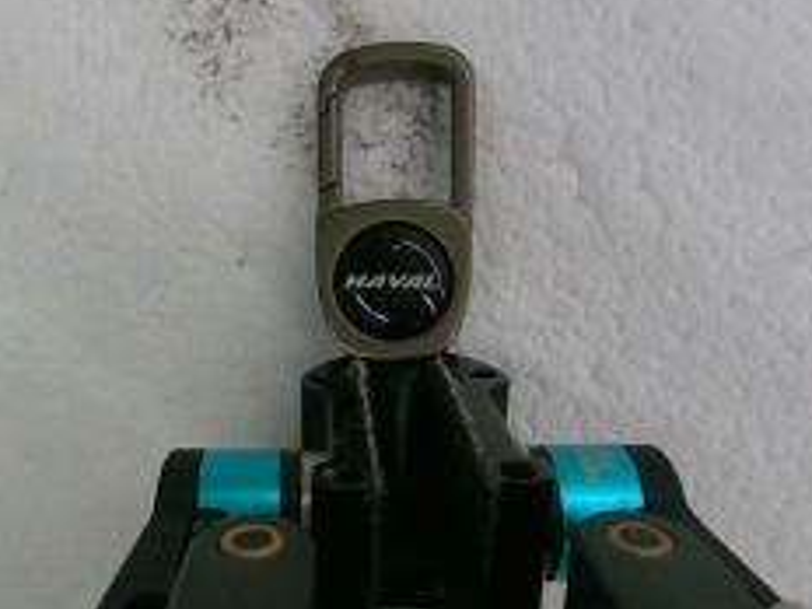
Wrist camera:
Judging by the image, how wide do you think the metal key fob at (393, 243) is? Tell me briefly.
The breadth of the metal key fob at (393, 243) is about 2.1 centimeters.
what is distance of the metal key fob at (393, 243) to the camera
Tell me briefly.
The camera is separated from the metal key fob at (393, 243) by 8.3 centimeters.
